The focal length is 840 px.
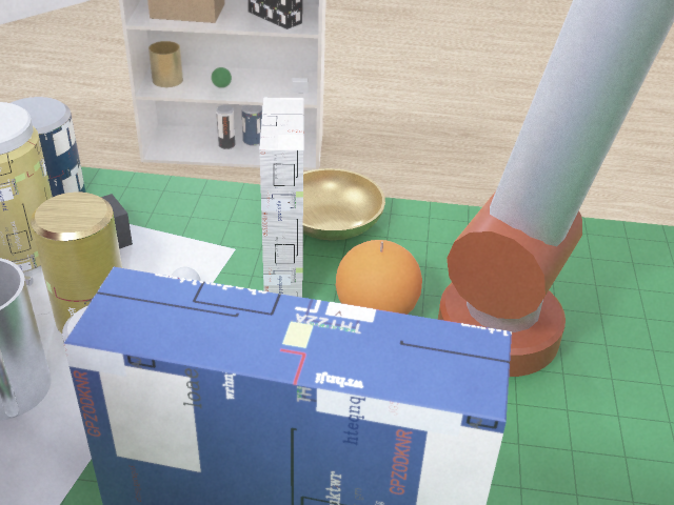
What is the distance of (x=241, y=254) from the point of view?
2.799 ft

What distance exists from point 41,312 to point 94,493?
21.5 cm

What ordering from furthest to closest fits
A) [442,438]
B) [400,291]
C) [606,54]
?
[400,291], [606,54], [442,438]

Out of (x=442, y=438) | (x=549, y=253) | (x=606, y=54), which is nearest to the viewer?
(x=442, y=438)

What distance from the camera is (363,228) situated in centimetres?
84.9

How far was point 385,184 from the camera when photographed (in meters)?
2.54

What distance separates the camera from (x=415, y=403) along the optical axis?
0.34 meters

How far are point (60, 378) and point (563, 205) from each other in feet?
1.44

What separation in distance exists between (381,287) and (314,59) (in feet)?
6.42

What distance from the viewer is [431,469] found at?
36.8 cm

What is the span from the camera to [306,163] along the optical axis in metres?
2.60

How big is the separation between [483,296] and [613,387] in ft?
0.48

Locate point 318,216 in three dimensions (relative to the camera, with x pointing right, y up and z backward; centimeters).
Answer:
(-2.0, 3.9, -90.1)

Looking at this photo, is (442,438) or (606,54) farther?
(606,54)

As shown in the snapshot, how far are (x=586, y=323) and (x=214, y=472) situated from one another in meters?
0.49

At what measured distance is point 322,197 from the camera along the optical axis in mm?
923

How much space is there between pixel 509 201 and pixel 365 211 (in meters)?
0.27

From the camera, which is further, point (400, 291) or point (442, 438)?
point (400, 291)

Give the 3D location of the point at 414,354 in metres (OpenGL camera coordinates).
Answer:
(0.034, -0.045, -0.367)

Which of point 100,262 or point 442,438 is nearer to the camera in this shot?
point 442,438

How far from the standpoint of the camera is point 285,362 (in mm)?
360

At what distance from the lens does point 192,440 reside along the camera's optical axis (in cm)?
39.0

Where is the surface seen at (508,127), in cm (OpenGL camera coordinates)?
(57.8, 42.2, -282.6)
